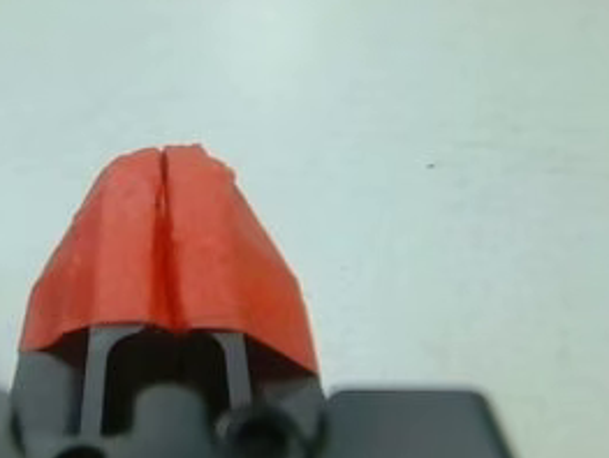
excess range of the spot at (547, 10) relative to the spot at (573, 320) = 0.180 m
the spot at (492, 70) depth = 0.329 m
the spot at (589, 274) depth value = 0.216 m
